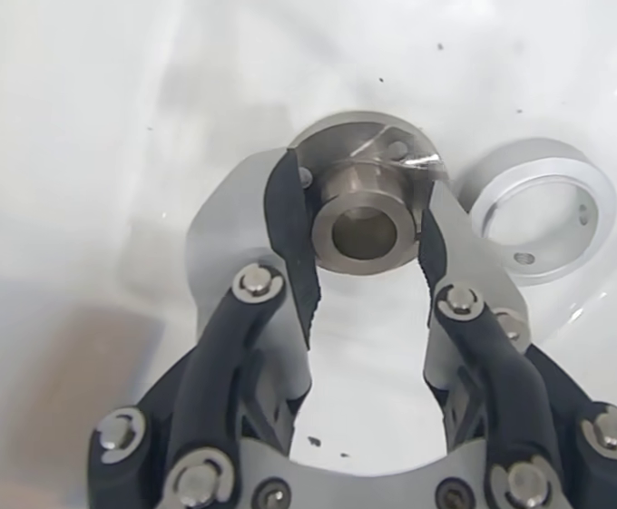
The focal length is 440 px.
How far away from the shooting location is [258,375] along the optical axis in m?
0.088

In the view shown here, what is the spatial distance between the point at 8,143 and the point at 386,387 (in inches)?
6.47

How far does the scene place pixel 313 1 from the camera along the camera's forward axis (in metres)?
0.107

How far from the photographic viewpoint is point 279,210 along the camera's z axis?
0.362ft

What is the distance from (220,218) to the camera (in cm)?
10.8

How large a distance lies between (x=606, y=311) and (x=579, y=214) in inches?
2.29

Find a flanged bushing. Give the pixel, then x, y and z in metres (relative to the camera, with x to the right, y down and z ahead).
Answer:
[362, 167], at (0.016, -0.025, 0.124)

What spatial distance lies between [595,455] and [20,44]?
163 millimetres

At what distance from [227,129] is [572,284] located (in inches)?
5.66

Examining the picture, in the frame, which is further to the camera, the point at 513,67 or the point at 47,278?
the point at 47,278

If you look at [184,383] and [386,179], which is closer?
[184,383]

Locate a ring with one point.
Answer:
[573, 177]

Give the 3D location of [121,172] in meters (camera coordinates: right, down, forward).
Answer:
(-0.059, -0.025, 0.139)

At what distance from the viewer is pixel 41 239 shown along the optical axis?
6.18 inches

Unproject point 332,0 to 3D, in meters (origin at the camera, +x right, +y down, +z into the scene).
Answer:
(0.006, -0.066, 0.106)

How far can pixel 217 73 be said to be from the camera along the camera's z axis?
4.70 inches

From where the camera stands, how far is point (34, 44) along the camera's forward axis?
11.8 cm

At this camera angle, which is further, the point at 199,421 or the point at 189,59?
the point at 189,59

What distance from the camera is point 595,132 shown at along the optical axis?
0.127 metres
